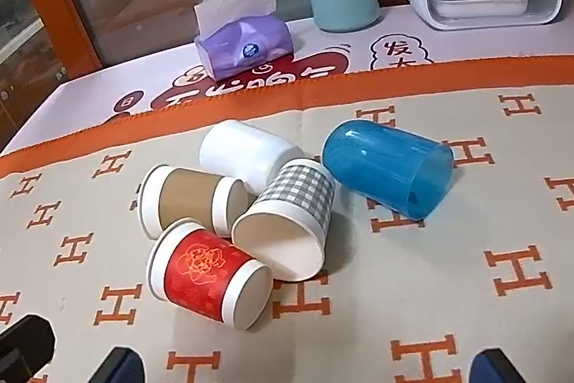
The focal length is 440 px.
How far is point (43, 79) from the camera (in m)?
1.118
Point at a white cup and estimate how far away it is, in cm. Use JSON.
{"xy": [246, 154], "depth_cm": 40.5}
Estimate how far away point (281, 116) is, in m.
0.532
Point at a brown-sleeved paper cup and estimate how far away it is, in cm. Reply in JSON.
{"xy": [191, 200], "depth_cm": 37.4}
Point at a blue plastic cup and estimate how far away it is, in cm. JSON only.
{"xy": [388, 167], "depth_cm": 35.1}
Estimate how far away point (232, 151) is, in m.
0.412
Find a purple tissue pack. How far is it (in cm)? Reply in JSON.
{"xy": [243, 44], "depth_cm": 62.2}
